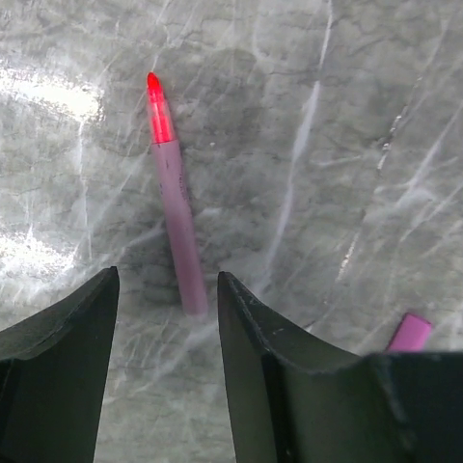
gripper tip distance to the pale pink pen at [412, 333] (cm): 13.2
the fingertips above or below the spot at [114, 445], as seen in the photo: above
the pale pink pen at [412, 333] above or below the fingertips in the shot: below
